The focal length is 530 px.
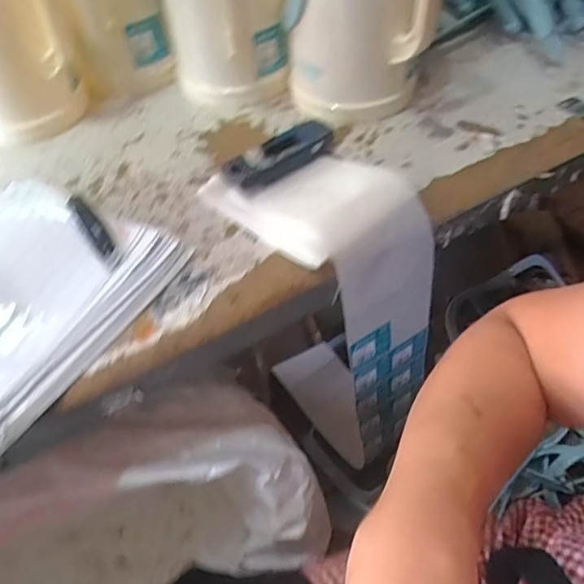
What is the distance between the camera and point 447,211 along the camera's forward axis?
56.3 centimetres

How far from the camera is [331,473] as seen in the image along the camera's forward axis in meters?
0.877

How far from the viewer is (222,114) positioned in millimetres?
678

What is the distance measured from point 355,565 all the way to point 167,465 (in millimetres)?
325

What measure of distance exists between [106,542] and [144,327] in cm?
39.5

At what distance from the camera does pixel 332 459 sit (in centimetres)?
89.2

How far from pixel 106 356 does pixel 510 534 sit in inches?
15.12

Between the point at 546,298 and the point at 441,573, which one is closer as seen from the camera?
the point at 441,573

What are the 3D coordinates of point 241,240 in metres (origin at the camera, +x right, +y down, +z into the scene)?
(-0.049, -0.050, 0.519)

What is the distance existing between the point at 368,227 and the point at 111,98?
1.426ft

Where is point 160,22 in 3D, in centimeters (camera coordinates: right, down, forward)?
(-16.3, -33.4, 66.2)

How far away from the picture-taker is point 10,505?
19.90 inches

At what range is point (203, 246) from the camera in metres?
0.515

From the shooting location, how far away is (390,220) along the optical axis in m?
0.492

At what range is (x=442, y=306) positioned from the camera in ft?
4.355

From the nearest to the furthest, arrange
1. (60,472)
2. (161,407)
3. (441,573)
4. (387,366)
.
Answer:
(441,573)
(60,472)
(161,407)
(387,366)

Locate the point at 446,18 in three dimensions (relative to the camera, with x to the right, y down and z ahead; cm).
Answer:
(23.1, -40.7, 79.5)

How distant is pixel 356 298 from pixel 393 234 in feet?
0.242

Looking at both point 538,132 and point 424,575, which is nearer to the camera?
point 424,575

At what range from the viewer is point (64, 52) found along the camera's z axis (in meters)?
0.662

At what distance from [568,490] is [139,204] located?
0.734 m

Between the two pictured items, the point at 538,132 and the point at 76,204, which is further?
the point at 538,132

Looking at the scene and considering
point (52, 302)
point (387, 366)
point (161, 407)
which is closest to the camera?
point (52, 302)
